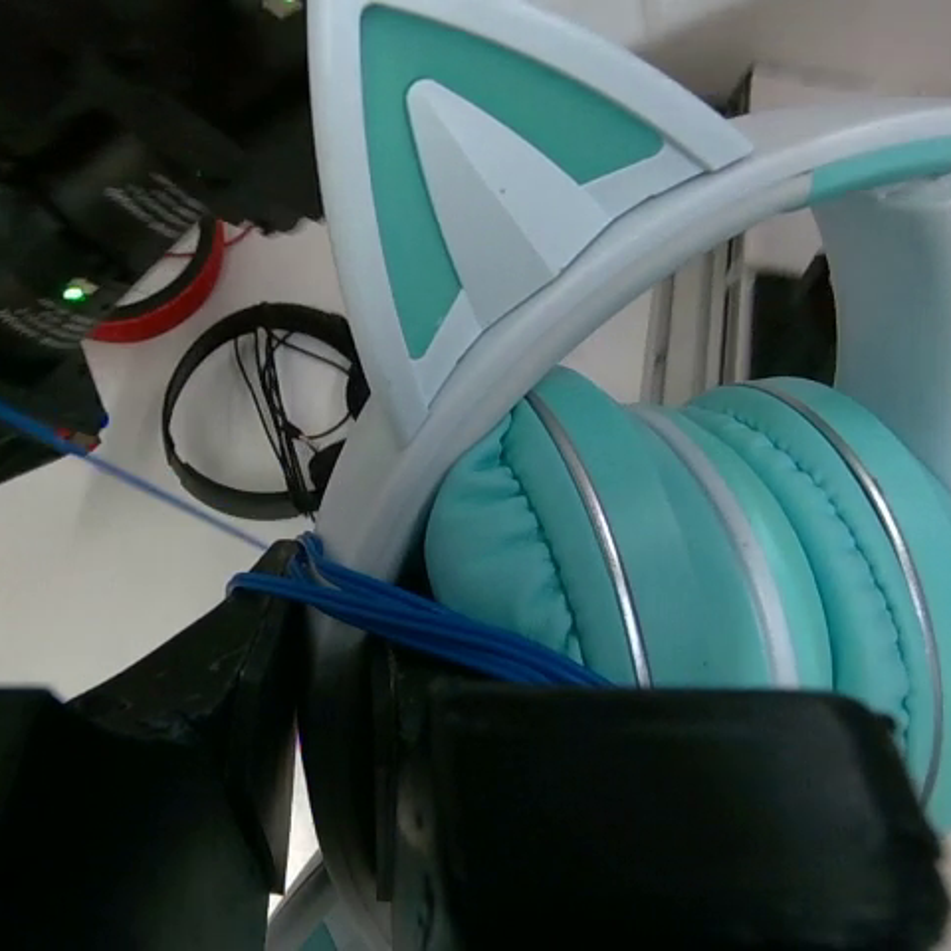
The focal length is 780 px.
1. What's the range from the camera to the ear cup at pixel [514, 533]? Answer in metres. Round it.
Its depth is about 0.09 metres.
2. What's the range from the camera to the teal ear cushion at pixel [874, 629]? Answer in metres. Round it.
Its depth is about 0.09 metres.
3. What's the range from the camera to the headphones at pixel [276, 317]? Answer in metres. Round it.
Its depth is about 0.54 metres.
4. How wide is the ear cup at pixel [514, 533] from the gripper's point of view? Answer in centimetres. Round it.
Maybe 4 centimetres.
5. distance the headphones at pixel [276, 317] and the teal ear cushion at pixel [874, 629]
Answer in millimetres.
Straight line: 485 millimetres.
